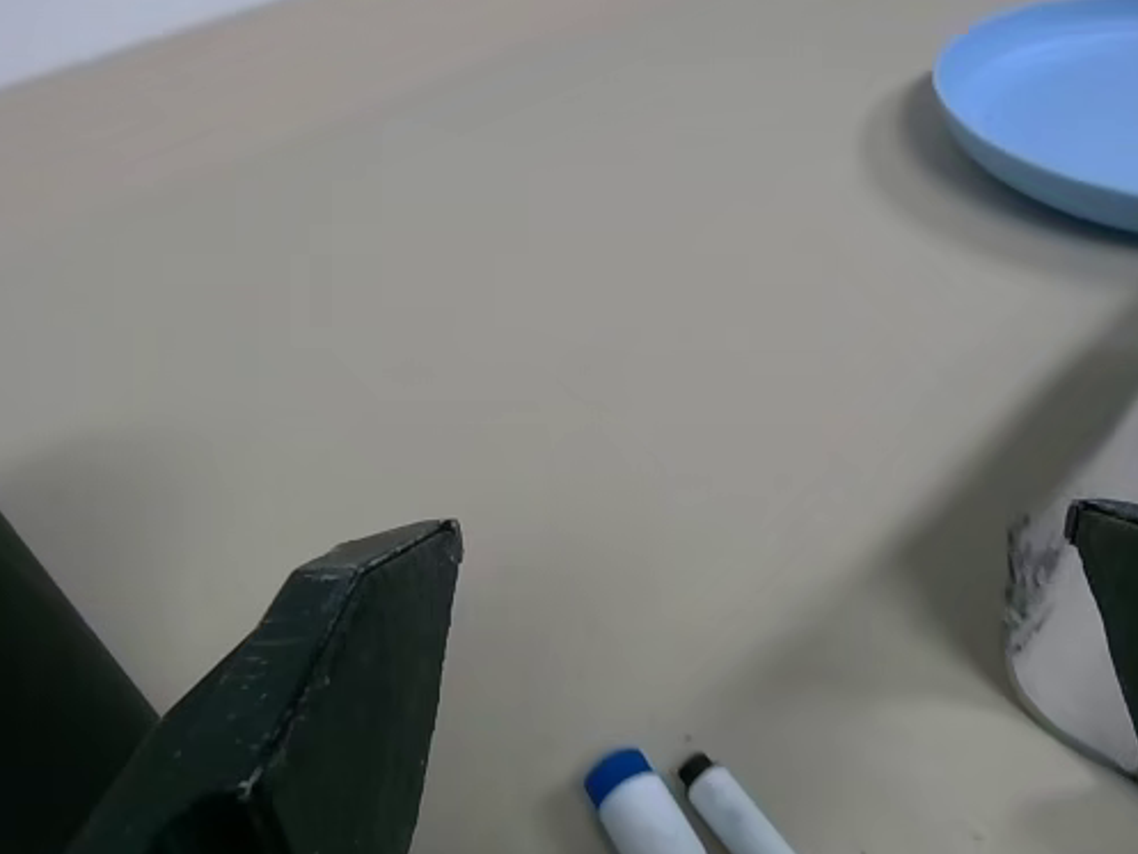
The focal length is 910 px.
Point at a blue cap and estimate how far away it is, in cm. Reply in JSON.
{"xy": [626, 763], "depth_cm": 15.7}
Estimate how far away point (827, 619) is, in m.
0.191
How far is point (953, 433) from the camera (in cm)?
23.2
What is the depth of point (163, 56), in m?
0.447
